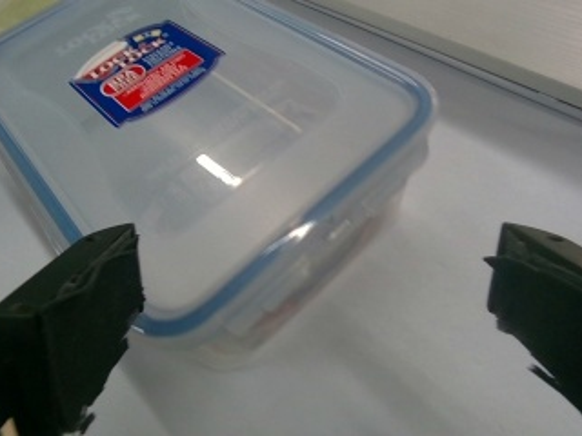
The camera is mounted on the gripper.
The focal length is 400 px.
At which pixel can you see the box, and how far away, in cm? <197, 155>, 13 centimetres
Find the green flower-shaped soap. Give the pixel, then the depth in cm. green flower-shaped soap not found
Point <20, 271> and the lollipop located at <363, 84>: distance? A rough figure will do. no lollipop in view
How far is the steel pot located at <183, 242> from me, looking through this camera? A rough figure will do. steel pot not visible
